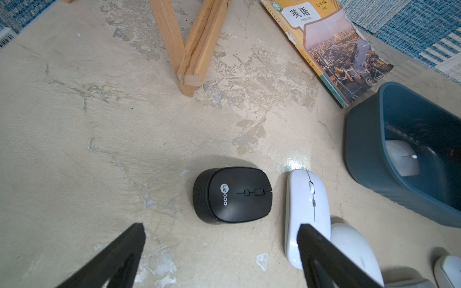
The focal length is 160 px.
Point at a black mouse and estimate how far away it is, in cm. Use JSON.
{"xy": [233, 191], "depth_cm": 17.2}
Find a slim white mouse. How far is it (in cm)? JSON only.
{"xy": [308, 207], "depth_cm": 19.5}
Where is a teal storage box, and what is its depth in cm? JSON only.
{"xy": [396, 115], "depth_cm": 28.0}
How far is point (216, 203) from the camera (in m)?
0.164
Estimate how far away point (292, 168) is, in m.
0.232
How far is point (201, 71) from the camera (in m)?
0.181
